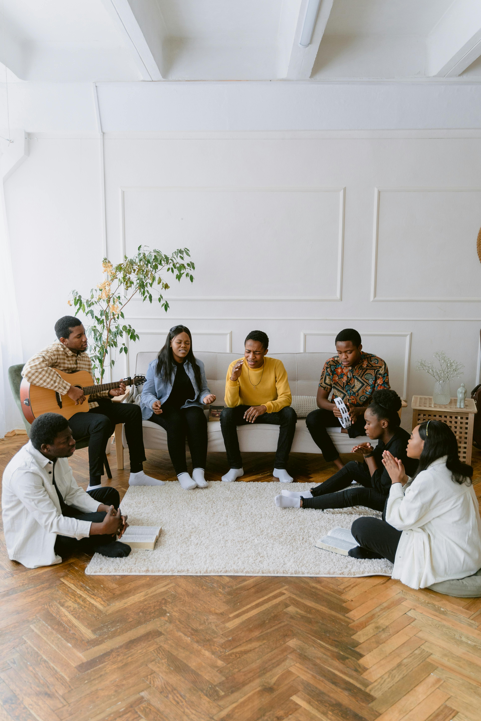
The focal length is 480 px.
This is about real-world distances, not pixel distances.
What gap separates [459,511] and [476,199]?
303 cm

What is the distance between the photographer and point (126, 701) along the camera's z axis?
4.88 feet

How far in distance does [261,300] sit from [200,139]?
1398 millimetres

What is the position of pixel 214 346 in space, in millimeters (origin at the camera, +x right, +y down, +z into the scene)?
(-225, -124, 4172)

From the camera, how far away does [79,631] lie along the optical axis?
1807 mm

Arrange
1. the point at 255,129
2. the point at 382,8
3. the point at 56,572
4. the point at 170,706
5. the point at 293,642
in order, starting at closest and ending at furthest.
the point at 170,706
the point at 293,642
the point at 56,572
the point at 382,8
the point at 255,129

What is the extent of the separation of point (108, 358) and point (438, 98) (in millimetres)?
3413

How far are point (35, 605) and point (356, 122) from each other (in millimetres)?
3922

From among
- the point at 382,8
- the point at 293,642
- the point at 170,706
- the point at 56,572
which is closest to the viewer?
the point at 170,706

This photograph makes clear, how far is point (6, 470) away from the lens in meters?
2.14

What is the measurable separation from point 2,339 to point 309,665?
11.6 ft

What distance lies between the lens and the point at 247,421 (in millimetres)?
3316

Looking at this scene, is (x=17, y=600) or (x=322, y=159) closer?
(x=17, y=600)

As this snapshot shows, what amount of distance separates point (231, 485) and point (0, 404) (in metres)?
2.24

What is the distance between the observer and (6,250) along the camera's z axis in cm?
402

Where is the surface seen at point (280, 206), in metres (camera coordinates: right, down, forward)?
(0.33, -1.28, 4.04)

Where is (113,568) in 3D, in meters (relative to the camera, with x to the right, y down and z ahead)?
(-0.58, 0.95, 2.20)

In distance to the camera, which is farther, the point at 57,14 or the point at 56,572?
the point at 57,14

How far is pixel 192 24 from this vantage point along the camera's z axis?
3.46m

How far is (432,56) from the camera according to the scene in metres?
3.66

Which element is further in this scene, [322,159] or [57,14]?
[322,159]

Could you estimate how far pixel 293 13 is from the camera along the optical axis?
296 cm

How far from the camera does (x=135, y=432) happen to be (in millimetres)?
3215
